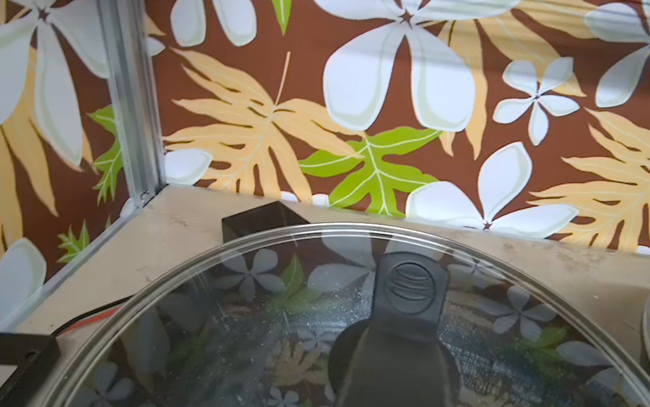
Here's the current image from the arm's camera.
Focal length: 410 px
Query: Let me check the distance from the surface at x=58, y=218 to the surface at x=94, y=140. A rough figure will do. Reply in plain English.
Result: The distance of the surface at x=58, y=218 from the surface at x=94, y=140 is about 9 centimeters.
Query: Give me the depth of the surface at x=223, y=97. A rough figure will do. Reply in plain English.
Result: From the viewpoint of this photo, the surface at x=223, y=97 is 55 centimeters away.
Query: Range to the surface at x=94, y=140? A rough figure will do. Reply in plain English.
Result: The surface at x=94, y=140 is at a depth of 50 centimeters.
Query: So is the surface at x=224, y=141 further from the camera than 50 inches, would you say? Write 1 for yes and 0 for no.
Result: 0
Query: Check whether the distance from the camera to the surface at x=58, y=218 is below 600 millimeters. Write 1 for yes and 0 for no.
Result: 1
